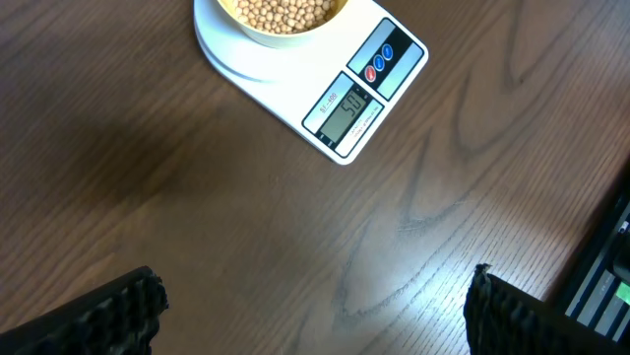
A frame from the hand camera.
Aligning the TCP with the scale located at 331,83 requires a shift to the right.
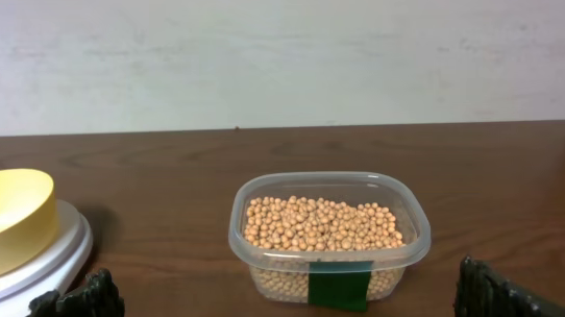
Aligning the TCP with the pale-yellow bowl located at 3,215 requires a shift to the left.
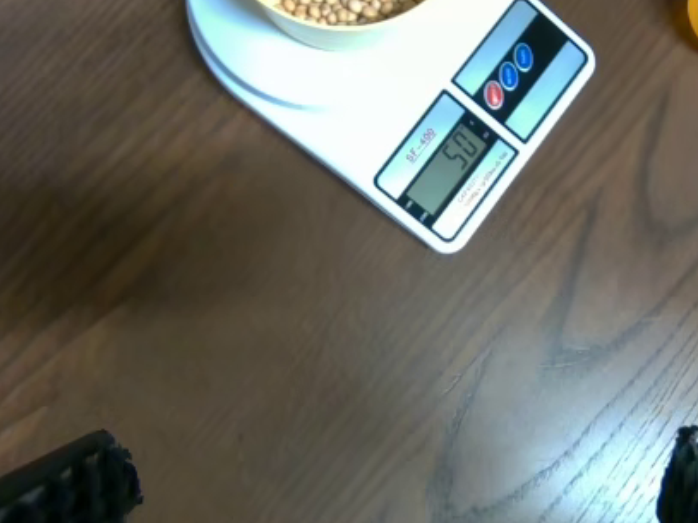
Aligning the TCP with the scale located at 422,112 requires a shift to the right.
